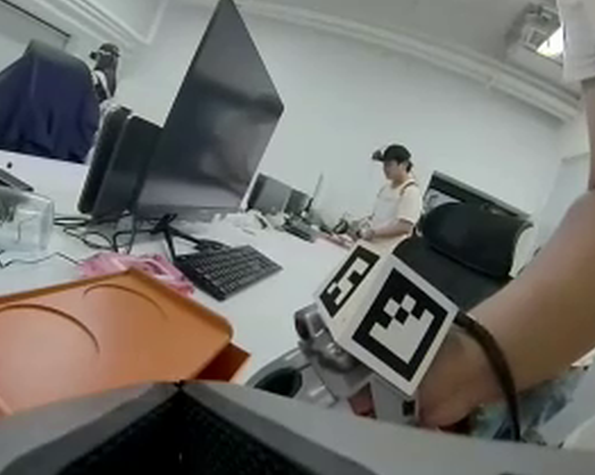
1. Does this frame include the box? Yes or no?
Yes
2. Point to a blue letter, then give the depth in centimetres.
Not in view
